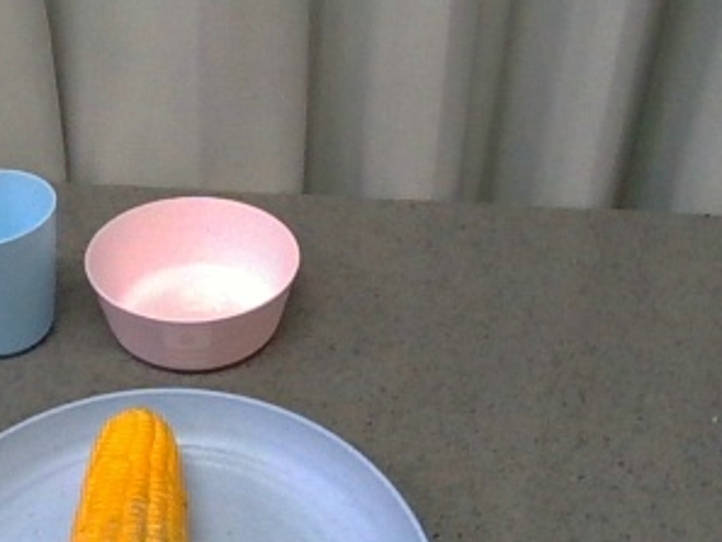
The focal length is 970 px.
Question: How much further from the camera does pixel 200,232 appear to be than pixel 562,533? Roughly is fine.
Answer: 13 cm.

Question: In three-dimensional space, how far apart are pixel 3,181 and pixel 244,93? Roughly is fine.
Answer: 18 cm.

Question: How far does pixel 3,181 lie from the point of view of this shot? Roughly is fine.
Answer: 52 cm.

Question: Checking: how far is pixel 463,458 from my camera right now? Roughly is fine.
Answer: 49 cm.

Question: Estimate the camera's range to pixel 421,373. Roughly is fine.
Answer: 54 cm.

